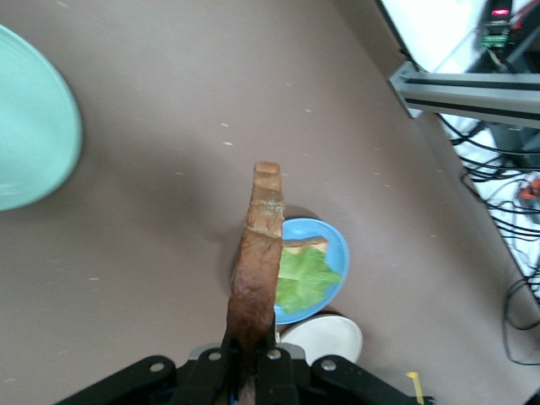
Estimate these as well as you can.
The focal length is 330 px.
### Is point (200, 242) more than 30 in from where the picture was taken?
No

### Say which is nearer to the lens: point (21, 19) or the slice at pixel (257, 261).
slice at pixel (257, 261)

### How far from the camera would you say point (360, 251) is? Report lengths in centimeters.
60.1

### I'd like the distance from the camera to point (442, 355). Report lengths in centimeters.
83.3

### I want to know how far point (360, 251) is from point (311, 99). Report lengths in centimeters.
29.3

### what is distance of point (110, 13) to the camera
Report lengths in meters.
0.347

